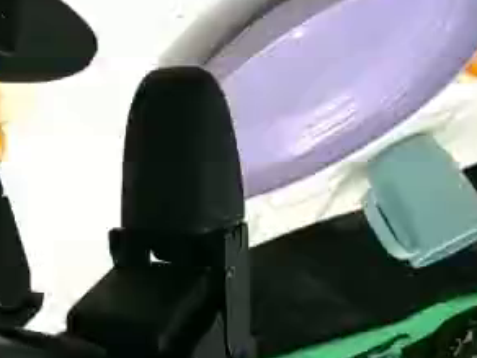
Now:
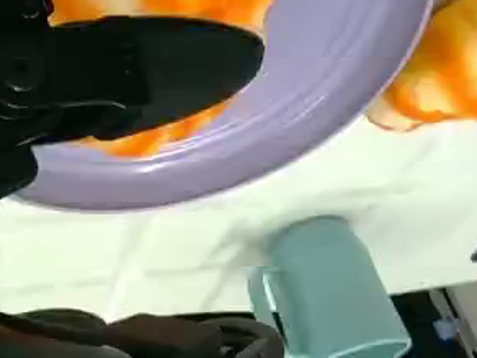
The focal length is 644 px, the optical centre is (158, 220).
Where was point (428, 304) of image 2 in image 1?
out of view
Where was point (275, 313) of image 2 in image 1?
[385, 220]
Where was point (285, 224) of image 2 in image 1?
[381, 150]
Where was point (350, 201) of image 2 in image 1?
[432, 120]
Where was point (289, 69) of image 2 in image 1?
[390, 69]
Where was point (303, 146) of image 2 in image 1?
[404, 114]
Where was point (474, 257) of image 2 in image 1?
out of view
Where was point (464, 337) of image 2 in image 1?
out of view
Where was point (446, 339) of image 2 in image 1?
out of view
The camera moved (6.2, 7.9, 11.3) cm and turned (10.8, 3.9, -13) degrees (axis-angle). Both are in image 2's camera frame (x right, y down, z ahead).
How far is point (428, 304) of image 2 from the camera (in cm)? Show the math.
In image 1: out of view, so can't triangulate
Depth ≈ 109.3 cm
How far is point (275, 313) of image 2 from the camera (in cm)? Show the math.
In image 1: (385, 220)
Lens distortion: small
Corrected for the turn = (385, 220) rotated by (-10.8, -3.9, 13) degrees = (322, 387)
Disparity in y = 387 - 313 = 74 px
Pixels from centre = 387 - 220 = 167 px
Depth = (focal length * move down - pixels from centre * move ahead) / disparity = (644 * 7.9 - 167 * 11.3) / 74 = (5087.6 - 1887.1) / 74 = 3200.5 / 74 = 43.2 cm
